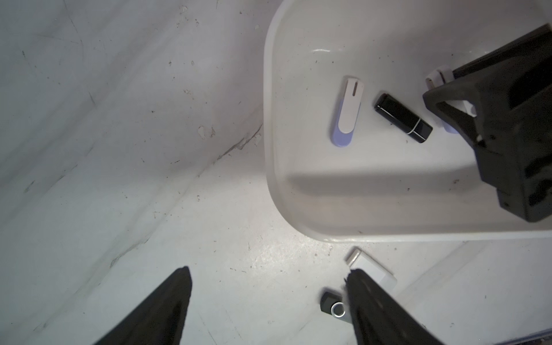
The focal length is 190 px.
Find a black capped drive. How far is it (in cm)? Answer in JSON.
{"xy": [403, 121], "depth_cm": 18.1}
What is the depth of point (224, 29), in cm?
18.3
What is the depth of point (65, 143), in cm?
19.0
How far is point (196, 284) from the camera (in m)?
0.203
